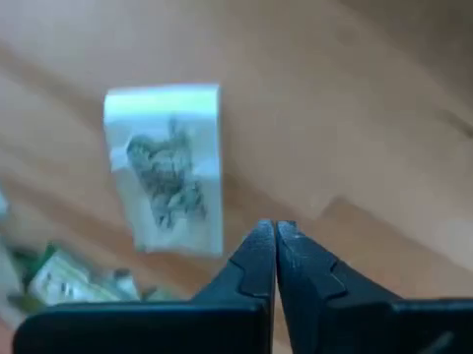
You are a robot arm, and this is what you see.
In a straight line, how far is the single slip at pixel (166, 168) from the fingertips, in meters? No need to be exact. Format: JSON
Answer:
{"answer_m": 0.04}
